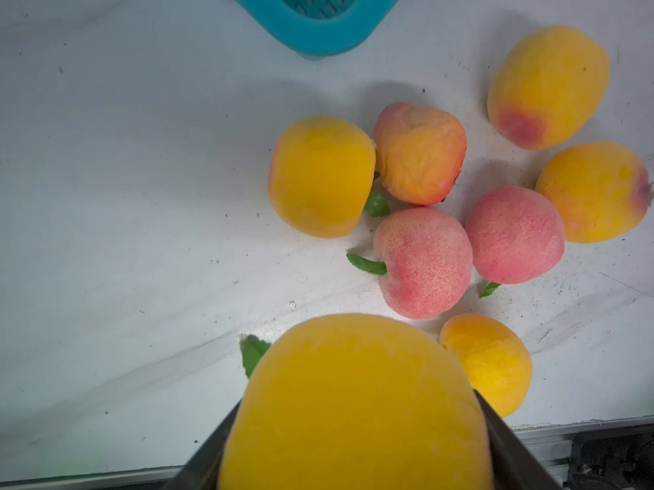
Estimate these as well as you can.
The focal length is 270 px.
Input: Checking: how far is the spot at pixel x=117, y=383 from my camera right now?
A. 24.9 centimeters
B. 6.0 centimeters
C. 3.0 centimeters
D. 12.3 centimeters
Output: A. 24.9 centimeters
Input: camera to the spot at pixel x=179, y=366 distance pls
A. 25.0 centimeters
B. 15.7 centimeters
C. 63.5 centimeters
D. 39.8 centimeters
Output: A. 25.0 centimeters
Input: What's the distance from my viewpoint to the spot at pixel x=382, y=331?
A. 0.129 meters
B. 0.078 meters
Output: B. 0.078 meters
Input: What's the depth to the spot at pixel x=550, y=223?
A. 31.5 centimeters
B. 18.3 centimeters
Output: B. 18.3 centimeters
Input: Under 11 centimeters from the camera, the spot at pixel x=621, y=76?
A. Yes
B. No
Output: B. No
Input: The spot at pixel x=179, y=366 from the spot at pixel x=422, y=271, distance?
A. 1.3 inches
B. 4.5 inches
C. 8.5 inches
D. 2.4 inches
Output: C. 8.5 inches
